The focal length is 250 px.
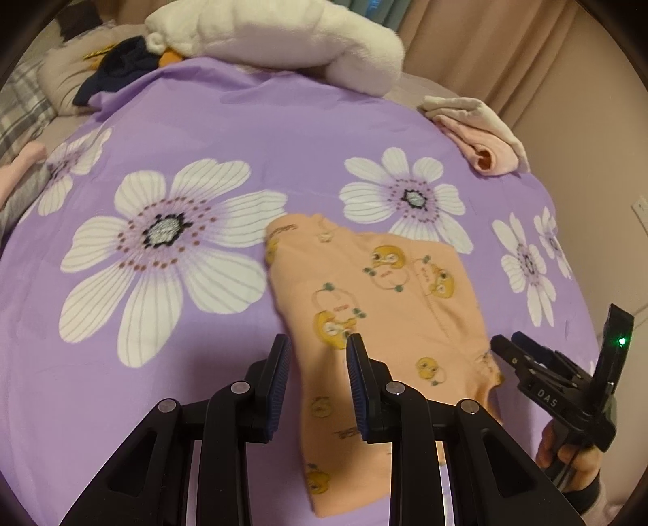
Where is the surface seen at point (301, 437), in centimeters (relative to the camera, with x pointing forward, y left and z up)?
(13.7, 1.4, -10.3)

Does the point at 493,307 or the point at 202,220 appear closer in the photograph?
the point at 202,220

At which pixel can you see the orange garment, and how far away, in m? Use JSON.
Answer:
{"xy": [380, 307], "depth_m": 0.201}

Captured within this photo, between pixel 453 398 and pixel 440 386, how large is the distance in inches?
0.66

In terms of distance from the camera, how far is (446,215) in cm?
35.8

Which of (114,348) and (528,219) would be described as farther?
(528,219)

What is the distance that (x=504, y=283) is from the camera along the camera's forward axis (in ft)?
1.044

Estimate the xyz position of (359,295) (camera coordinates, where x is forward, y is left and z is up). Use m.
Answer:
(0.198, -0.028, -0.014)

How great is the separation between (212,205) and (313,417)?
8.76 inches

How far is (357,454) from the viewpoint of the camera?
12.7 centimetres

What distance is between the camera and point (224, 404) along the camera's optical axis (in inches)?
2.72

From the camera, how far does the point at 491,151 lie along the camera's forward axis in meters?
0.389

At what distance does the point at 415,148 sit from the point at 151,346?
505 mm

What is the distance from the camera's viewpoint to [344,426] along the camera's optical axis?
133mm

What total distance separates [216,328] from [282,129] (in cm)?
32.3

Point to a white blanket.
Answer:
[284, 36]

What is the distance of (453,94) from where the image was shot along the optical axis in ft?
2.637

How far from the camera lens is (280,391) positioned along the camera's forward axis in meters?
0.088

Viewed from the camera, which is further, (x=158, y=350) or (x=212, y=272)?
(x=212, y=272)
